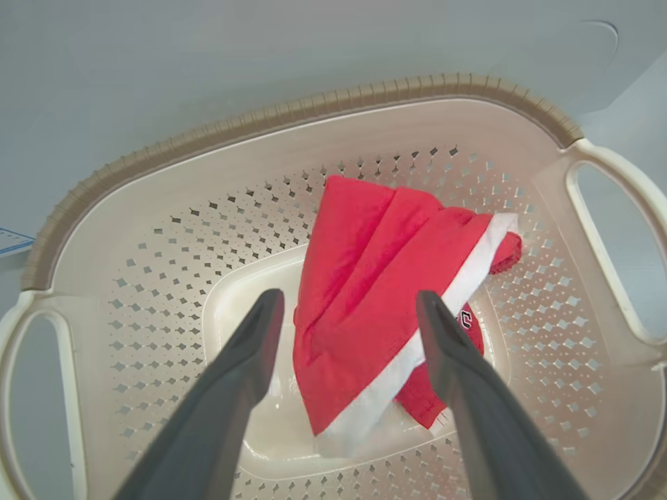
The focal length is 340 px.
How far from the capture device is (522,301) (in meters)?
0.194

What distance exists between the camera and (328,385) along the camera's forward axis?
0.156 meters

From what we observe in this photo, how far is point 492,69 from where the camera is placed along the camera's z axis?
0.633ft

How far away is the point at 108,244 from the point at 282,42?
0.434 ft

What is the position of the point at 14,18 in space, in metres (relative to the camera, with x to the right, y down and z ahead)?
(-0.106, -0.077, 0.108)

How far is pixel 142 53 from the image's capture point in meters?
0.134

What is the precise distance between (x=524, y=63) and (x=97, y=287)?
0.275 m

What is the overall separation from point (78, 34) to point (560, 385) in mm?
266

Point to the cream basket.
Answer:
[634, 208]

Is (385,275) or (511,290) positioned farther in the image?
(511,290)

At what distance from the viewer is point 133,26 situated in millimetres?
123

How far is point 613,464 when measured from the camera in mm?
126

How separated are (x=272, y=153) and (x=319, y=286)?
0.072 metres

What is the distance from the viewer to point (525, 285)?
7.46 inches

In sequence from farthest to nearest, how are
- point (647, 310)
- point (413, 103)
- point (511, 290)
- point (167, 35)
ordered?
point (647, 310)
point (511, 290)
point (413, 103)
point (167, 35)

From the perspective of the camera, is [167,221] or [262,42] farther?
[167,221]

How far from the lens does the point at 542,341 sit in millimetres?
184

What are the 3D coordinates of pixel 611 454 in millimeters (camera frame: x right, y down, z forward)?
(116, 86, 130)
